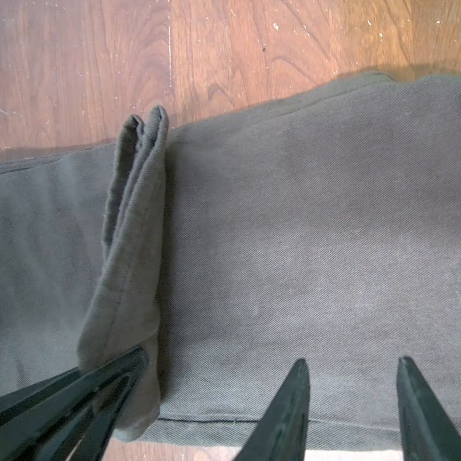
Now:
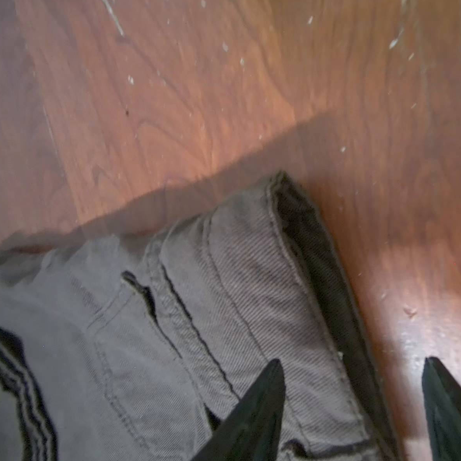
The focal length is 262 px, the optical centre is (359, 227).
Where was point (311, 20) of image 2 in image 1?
[438, 22]
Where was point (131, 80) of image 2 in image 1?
[276, 26]
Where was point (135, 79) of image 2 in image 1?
[280, 27]
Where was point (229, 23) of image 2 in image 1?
[376, 9]
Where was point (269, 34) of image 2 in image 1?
[406, 23]
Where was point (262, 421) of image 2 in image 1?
on the gripper
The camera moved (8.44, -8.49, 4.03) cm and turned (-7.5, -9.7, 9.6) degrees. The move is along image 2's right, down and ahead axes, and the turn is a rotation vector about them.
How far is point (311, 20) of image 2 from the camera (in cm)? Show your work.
Match in image 1: (438, 22)
Lens distortion: small, but non-square pixels can throw off triangulation
Estimated depth ≈ 12.1 cm
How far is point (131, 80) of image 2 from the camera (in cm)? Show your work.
Match in image 1: (276, 26)
Lens distortion: small, but non-square pixels can throw off triangulation
Estimated depth ≈ 16.6 cm
